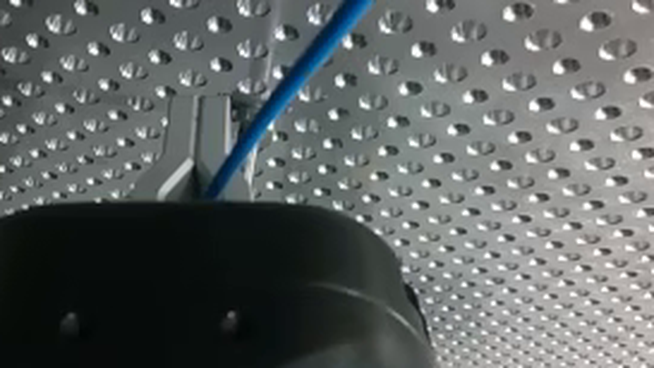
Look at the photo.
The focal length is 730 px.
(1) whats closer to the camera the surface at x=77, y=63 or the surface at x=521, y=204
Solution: The surface at x=77, y=63
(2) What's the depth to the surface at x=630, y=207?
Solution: 28.6 centimeters
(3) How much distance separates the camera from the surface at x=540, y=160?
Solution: 26.3 centimeters
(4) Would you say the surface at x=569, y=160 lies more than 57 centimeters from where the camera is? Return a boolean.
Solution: False
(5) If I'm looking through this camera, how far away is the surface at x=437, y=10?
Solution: 19.8 centimeters
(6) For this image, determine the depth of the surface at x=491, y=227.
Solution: 31.6 centimeters
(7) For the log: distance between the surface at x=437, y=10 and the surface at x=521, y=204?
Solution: 11.9 centimeters
